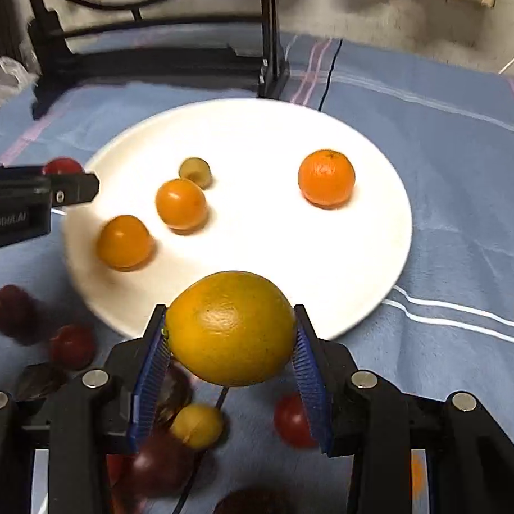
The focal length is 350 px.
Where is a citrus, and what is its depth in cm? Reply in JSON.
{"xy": [231, 328], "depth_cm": 9.3}
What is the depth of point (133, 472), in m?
0.125
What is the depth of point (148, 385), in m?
0.081
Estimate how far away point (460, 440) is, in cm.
4.9
